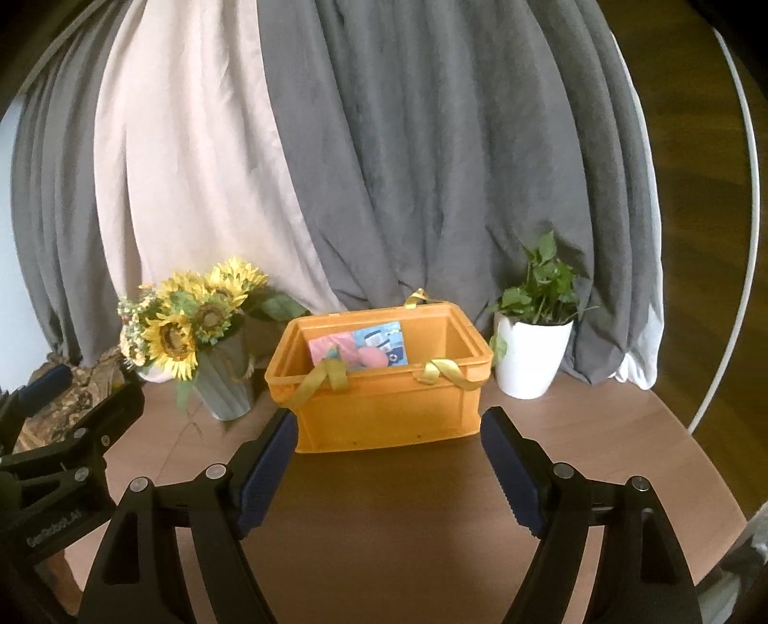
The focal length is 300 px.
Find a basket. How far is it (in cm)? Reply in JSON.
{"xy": [385, 408], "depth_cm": 38.3}
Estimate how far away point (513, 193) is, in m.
0.455
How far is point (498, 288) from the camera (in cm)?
59.5
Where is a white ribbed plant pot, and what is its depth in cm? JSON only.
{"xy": [526, 371], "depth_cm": 44.5}
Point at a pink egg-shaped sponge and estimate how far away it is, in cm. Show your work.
Location: (372, 358)
Opposite edges: (358, 357), (388, 357)
Apparent size = 388 − 358 = 30 px
Real size ≈ 4.7 cm
Depth = focal length × real size ÷ apparent size = 300 × 4.7 ÷ 30 = 47.0 cm
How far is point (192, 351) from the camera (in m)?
0.328
